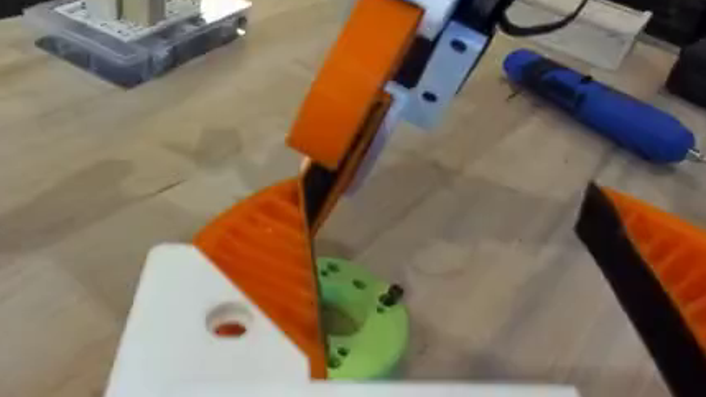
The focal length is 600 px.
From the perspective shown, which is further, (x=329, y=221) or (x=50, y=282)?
(x=329, y=221)

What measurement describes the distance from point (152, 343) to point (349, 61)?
11.2 centimetres

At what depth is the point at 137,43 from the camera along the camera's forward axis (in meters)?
0.471

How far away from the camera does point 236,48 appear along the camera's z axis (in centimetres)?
56.2

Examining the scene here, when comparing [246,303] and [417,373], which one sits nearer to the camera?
[246,303]

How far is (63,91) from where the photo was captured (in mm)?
451

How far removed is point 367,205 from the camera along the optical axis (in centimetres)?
41.9

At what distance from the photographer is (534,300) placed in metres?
0.380

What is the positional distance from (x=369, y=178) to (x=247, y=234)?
31.0 centimetres

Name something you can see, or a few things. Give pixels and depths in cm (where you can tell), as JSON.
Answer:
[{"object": "clear plastic box", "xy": [129, 63]}, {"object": "green disc", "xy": [353, 331], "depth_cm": 32.2}]

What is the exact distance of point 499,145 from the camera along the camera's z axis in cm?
51.7

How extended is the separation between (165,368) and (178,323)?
0.010m

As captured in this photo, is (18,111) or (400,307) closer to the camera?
(400,307)

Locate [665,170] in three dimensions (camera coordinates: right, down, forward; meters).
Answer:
(0.268, -0.025, 0.539)

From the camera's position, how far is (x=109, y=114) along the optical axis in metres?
0.440

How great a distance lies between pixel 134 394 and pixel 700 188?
0.540 m

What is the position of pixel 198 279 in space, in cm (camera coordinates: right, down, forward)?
(-3.1, 1.6, 11.7)

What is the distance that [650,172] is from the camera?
1.744 feet
